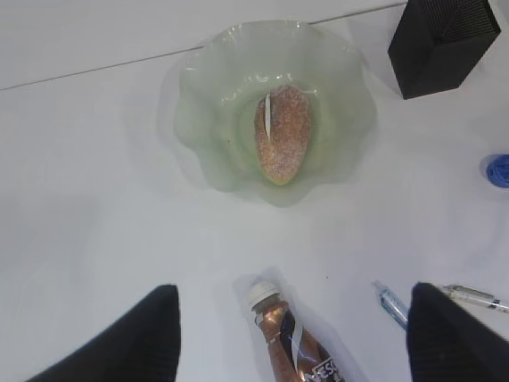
What's the fingertip-to-target distance if the target is the pale green wavy-edged plate at (252,58), in inches? Roughly is fine. Don't use digits.

Eighteen inches

How far ahead along the tool axis is the bread from the TCP, in inches? Roughly is fine. Don't use digits.

Fourteen inches

